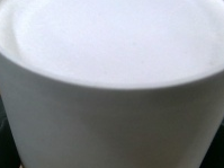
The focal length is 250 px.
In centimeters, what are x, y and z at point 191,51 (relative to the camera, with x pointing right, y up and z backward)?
(1.7, 0.7, -5.7)

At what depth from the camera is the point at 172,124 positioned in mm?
47

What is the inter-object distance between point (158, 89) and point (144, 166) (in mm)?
22

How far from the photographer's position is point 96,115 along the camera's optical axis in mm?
43

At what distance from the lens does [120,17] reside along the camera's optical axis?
0.061 m

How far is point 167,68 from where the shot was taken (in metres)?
0.053

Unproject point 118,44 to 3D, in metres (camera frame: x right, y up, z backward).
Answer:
(0.001, 0.009, -0.056)

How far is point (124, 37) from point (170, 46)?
1.0 centimetres

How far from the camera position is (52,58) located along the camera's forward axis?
52mm

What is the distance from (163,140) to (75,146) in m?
0.017

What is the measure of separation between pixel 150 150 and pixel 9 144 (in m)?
0.046

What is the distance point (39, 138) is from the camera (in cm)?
5.2

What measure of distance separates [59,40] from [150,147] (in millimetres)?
31

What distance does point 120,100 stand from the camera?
4.0 centimetres

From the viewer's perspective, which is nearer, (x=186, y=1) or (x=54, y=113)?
(x=54, y=113)

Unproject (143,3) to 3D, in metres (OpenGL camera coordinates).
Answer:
(0.008, 0.020, -0.065)

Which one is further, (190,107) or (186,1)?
(186,1)

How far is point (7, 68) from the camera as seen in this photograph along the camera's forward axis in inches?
1.74

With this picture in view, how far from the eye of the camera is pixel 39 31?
5.7 centimetres

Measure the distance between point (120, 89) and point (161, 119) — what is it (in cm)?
1.1
